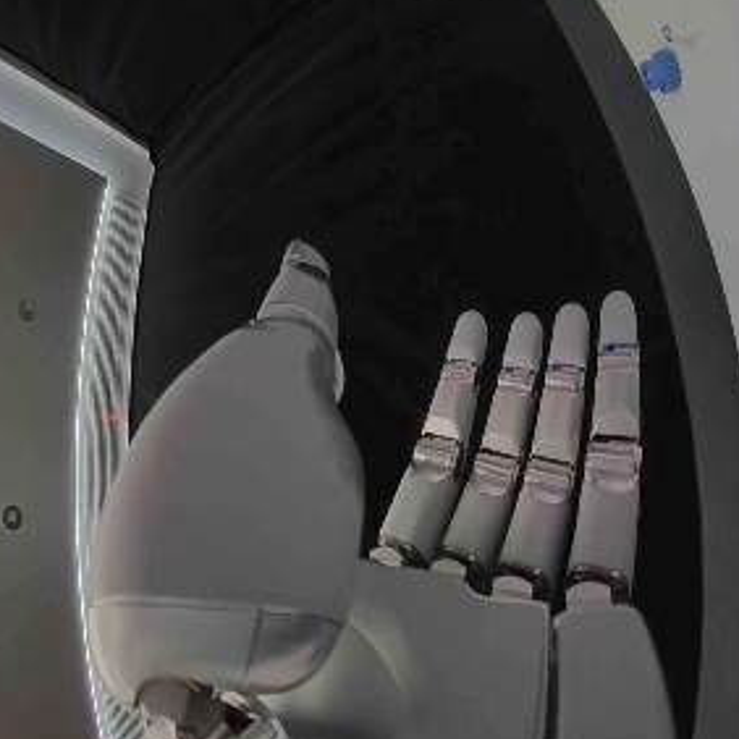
Which of these two is further from the camera: point x=106, y=331, point x=352, y=116?
Point x=106, y=331.
Checking: how far is point x=659, y=402 from my camera right now?
Approximately 42.0 cm.
Give the depth of point x=137, y=148 relative to the camera.
Approximately 125.8 cm.
Is the gap between the camera and point x=619, y=182 smaller than 110 cm?
Yes.
Compute the depth of point x=423, y=399 in camera coordinates.
Approximately 60.7 cm.
What's the depth of point x=404, y=200 in this frame?
Approximately 66.4 cm.
